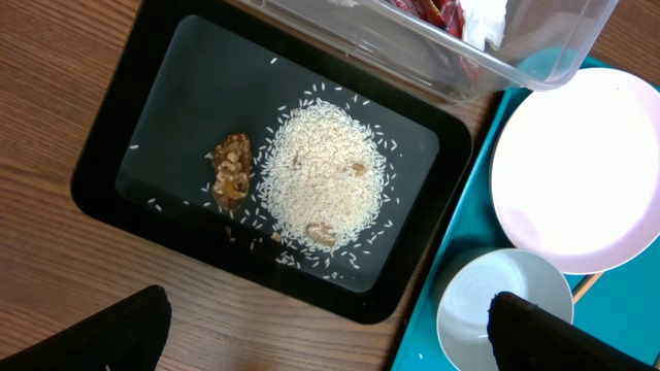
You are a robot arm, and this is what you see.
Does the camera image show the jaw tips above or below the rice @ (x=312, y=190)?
Below
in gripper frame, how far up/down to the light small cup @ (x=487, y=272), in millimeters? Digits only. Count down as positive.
140
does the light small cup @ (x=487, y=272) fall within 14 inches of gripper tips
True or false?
True
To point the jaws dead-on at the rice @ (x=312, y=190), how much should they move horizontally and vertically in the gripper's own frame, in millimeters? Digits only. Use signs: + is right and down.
(-16, 60)
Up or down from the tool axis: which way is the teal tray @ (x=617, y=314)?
down
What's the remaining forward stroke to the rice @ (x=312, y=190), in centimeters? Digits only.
19.2
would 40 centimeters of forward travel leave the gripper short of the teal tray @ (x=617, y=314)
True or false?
False
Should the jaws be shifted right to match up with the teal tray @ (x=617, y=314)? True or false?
True
